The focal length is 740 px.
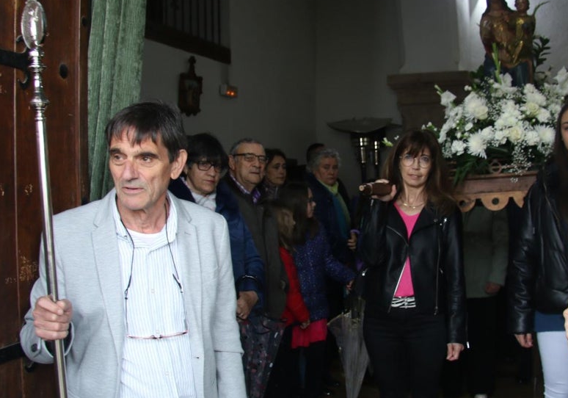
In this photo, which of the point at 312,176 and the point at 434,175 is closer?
the point at 434,175

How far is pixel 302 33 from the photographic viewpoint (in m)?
8.68

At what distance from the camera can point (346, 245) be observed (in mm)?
4835

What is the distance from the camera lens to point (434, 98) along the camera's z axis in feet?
24.0

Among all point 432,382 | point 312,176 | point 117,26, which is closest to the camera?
point 117,26

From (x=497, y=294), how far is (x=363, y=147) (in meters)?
3.47

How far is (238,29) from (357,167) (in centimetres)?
235

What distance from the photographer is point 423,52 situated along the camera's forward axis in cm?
735

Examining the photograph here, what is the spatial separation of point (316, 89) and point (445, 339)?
6.21 m

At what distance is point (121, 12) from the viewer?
257cm

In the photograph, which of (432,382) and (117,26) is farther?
(432,382)

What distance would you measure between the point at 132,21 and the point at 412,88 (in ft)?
16.8

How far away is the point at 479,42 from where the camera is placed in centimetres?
788

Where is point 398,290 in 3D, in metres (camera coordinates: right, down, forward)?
(0.49, 0.40, 3.17)

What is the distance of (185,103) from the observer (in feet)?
20.4

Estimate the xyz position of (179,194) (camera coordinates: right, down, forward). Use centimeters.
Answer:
(-47, -2, 336)

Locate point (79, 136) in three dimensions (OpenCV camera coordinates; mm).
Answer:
(-648, -198, 2368)

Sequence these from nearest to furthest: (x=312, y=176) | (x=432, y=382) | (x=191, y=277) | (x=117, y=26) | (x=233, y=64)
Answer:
1. (x=191, y=277)
2. (x=117, y=26)
3. (x=432, y=382)
4. (x=312, y=176)
5. (x=233, y=64)

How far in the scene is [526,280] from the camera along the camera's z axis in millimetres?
2932

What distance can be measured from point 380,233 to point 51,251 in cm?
183

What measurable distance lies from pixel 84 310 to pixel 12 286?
0.35 m

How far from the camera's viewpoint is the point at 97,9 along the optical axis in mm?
2470

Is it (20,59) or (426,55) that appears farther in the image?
(426,55)
